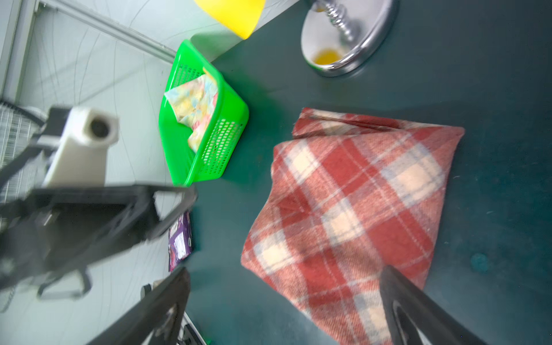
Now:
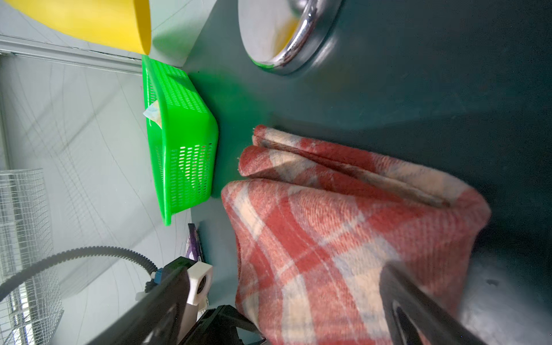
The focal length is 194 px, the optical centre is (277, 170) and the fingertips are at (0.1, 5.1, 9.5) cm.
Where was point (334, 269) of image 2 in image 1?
[380, 179]
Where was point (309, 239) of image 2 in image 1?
[364, 162]
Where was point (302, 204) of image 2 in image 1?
[364, 138]
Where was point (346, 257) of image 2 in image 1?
[392, 166]
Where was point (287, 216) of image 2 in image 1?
[349, 148]
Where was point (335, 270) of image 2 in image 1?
[381, 179]
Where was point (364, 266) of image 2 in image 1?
[404, 167]
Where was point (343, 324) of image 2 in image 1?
[386, 210]
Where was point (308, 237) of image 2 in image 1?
[364, 159]
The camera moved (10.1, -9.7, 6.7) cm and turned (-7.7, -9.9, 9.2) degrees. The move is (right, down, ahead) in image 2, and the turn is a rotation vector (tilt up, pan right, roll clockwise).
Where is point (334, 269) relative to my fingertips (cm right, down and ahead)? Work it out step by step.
Match in image 1: (380, 179)
Lens distortion: small
Without the rotation = (380, 179) rotated by (7.7, 9.9, -9.2) degrees = (427, 131)
Disparity in y = 131 - 269 = -138 px
Pixels from centre = 131 - 170 = -39 px
Depth = (focal length * move down - pixels from centre * move ahead) / disparity = (194 * (-9.7) - (-39) * 6.7) / (-138) = (-1881.8 - (-261.3)) / (-138) = -1620.5 / (-138) = 11.7 cm
Right of the camera ~ 3.4 cm
Down from the camera ~ 5.6 cm
From the fingertips = (right, down, depth) - fingertips = (3.4, 5.6, 11.7) - (0.1, 5.1, 9.5) = (3.3, 0.5, 2.2) cm
If I closed now, would that point be between the fingertips? no
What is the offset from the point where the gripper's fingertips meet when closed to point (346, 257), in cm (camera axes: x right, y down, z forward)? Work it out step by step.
Match in image 1: (392, 166)
Lens distortion: small
Without the rotation = (392, 166) rotated by (7.7, 9.9, -9.2) degrees = (441, 113)
Disparity in y = 113 - 257 = -144 px
Pixels from centre = 113 - 170 = -57 px
Depth = (focal length * move down - pixels from centre * move ahead) / disparity = (194 * (-9.7) - (-57) * 6.7) / (-144) = (-1881.8 - (-381.9)) / (-144) = -1499.9 / (-144) = 10.4 cm
Right of the camera ~ 3.7 cm
Down from the camera ~ 4.4 cm
From the fingertips = (right, down, depth) - fingertips = (3.7, 4.4, 10.4) - (0.1, 5.1, 9.5) = (3.6, -0.7, 0.9) cm
If I closed now, would that point be between the fingertips? maybe
